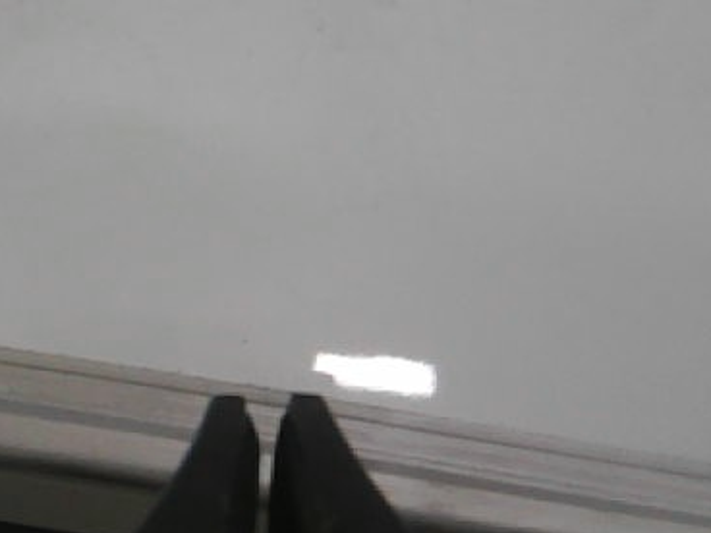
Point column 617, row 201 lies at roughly 19.0 centimetres from the camera.
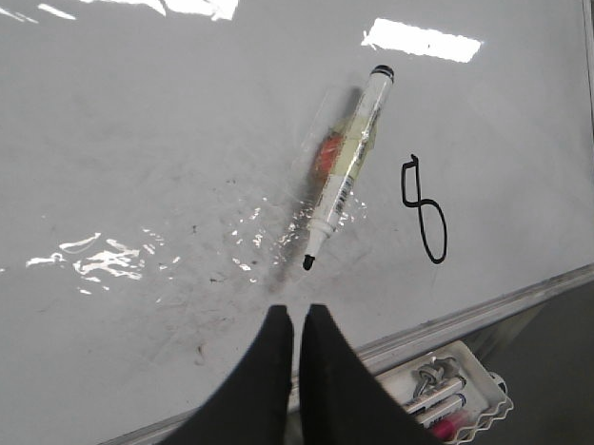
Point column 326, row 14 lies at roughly 28.4 centimetres from the camera.
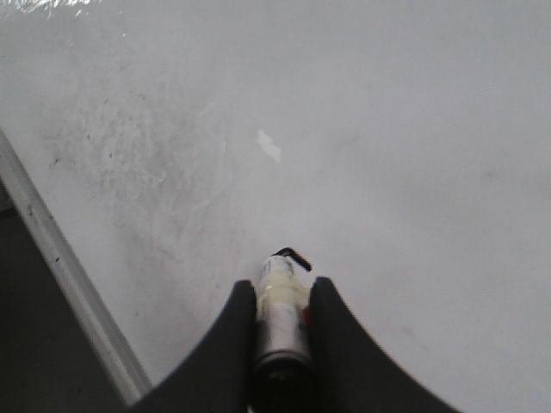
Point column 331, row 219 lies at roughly 21.1 centimetres from the camera.
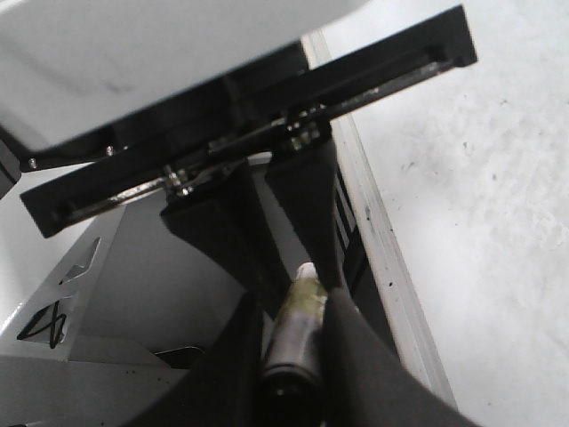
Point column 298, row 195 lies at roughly 13.5 centimetres from the camera.
